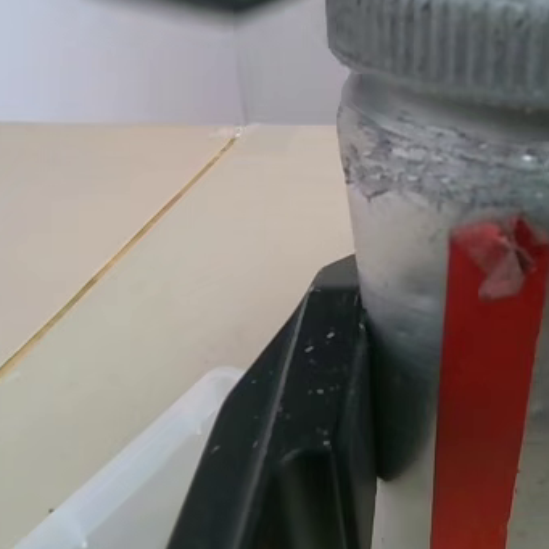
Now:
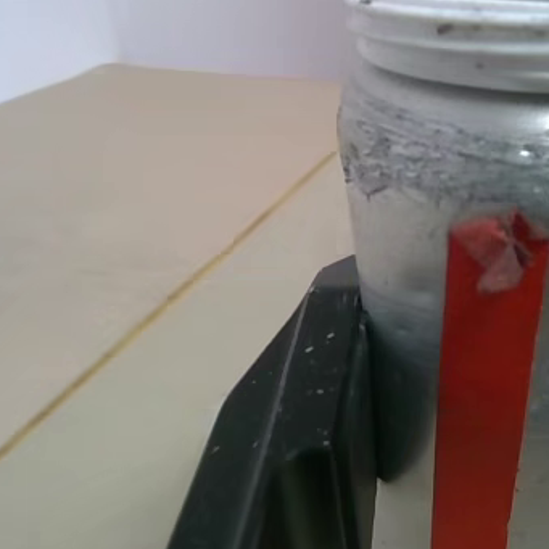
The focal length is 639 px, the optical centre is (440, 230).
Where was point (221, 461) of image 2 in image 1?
on the gripper
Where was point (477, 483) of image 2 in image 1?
on the gripper
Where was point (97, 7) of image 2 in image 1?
out of view
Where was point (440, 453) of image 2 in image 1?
on the gripper
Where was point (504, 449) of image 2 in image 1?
on the gripper
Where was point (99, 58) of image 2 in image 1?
out of view
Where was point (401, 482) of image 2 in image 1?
on the gripper
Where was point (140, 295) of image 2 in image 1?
out of view
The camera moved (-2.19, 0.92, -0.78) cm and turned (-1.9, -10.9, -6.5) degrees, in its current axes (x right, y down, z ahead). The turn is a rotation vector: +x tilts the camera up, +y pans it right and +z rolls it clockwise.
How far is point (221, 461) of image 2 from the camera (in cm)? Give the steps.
In image 1: it moves with the camera, so can't triangulate
Depth by eye ≈ 6.0 cm
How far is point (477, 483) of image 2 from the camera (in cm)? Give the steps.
In image 1: it moves with the camera, so can't triangulate
Depth by eye ≈ 6.9 cm
